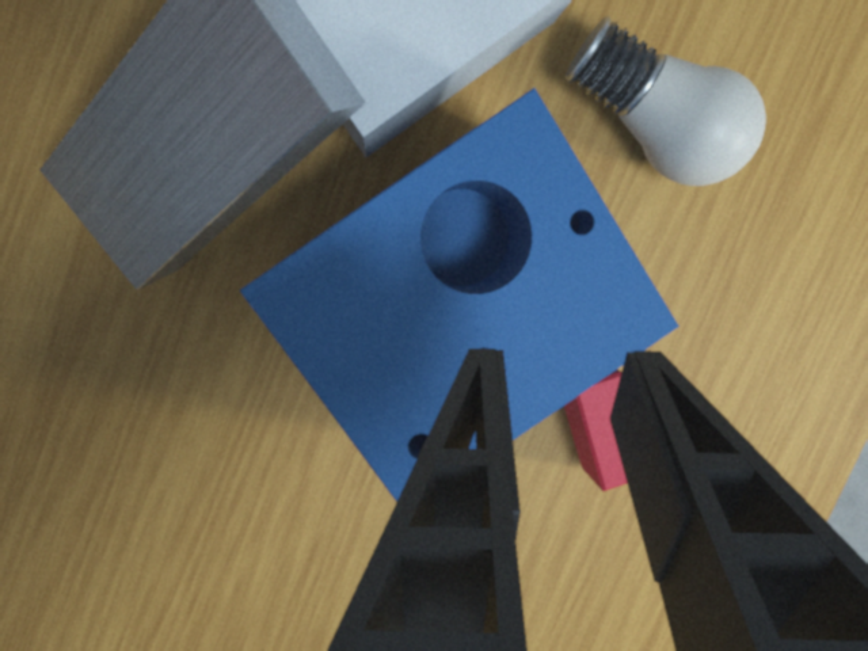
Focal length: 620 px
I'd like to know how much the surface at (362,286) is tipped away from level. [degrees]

0 degrees

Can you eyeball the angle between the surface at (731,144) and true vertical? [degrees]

64 degrees

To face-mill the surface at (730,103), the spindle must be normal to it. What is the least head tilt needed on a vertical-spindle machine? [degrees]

12 degrees

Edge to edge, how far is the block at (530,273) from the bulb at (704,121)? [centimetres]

3 cm

